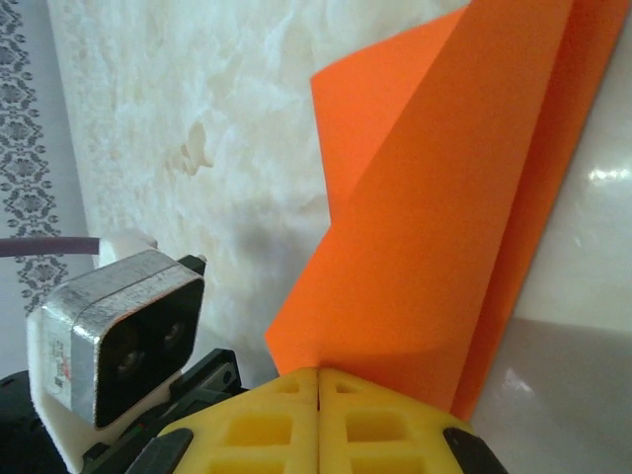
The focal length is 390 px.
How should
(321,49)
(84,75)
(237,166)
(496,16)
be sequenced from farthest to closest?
(84,75) > (237,166) > (321,49) > (496,16)

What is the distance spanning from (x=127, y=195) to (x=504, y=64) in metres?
0.371

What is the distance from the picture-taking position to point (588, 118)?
71mm

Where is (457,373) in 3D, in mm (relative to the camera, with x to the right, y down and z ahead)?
(32, 30, 88)

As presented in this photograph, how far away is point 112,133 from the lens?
15.07 inches

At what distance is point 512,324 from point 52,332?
0.118 meters

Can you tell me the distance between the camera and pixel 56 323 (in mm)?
102

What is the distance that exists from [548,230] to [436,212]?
0.025m

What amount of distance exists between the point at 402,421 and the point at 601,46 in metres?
0.074

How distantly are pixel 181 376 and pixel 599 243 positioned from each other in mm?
161

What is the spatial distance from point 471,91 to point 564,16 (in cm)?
1.9

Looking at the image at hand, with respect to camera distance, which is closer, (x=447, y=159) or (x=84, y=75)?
(x=447, y=159)

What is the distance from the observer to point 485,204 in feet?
0.246

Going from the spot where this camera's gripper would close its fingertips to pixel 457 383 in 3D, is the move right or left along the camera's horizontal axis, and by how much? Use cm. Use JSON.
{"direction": "right", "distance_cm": 3.2}

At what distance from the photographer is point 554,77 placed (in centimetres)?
7.1

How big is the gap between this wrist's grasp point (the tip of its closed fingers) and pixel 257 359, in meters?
0.114

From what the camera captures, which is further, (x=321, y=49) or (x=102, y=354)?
(x=321, y=49)

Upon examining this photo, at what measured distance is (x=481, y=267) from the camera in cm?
7.9

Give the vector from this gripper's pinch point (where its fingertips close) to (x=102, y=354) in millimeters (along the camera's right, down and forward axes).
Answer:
(-56, -6, 7)

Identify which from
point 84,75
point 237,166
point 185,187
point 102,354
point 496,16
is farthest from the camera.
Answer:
point 84,75

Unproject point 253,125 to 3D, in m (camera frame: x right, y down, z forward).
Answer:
(-0.027, -0.049, 0.166)

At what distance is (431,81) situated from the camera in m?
0.071

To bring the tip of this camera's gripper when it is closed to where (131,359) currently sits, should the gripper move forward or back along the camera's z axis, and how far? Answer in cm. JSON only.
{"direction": "forward", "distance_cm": 2.0}

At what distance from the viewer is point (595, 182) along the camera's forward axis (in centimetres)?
7.2

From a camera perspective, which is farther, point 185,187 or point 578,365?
point 185,187

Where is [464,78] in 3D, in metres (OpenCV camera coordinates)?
(0.027, -0.029, 0.069)

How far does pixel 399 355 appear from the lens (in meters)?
0.085
